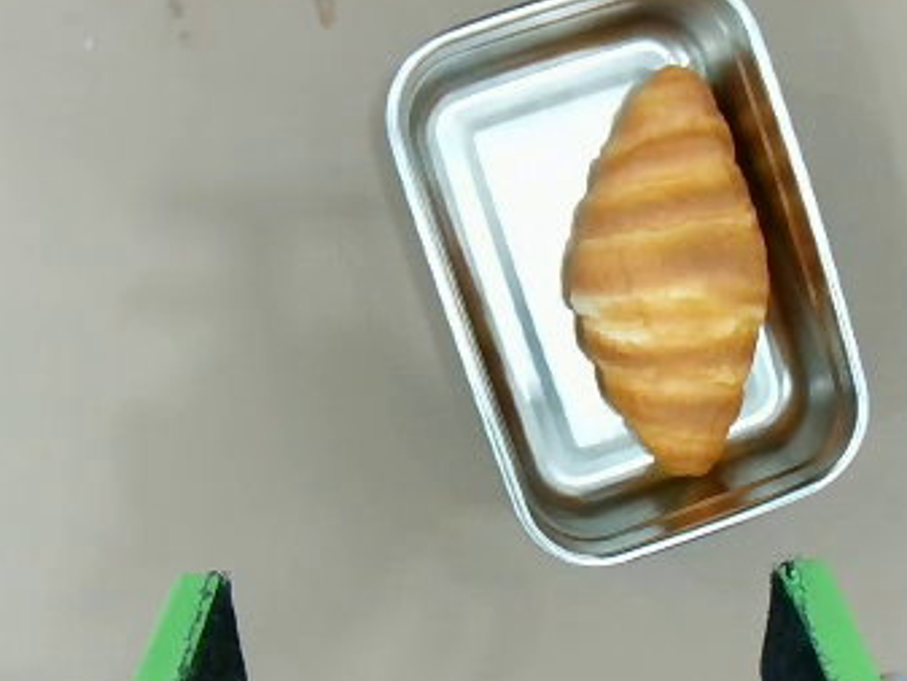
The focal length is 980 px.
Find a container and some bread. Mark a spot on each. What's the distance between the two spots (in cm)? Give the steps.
Container: at (504, 106), depth ≈ 35.6 cm
Bread: at (666, 254), depth ≈ 32.2 cm
Gap across the image ≈ 7.8 cm
Depth gap = 35.6 - 32.2 = 3.4 cm
Distance = √(gap across the image² + depth gap²) = √(7.8² + 3.4²) = 8.5 cm
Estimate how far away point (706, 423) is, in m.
0.34
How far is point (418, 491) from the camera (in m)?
0.37
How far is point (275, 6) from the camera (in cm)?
35.1
